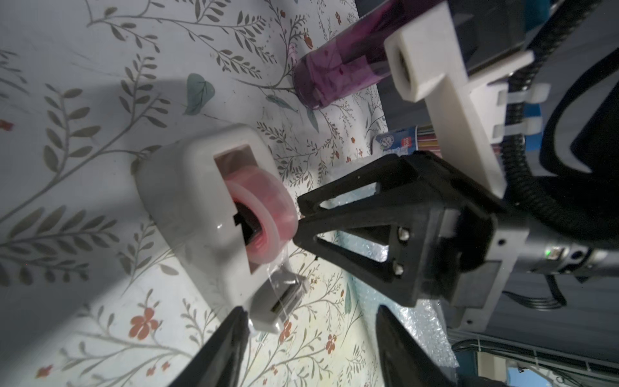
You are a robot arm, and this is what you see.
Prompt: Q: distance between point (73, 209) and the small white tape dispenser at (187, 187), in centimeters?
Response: 5.2 cm

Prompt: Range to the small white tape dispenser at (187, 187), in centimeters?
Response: 9.3 cm

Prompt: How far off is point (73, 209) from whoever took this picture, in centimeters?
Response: 9.6 cm

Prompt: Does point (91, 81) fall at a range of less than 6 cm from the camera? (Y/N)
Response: N

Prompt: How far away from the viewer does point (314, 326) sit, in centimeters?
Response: 21.1 cm

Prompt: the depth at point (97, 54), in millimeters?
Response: 108 mm

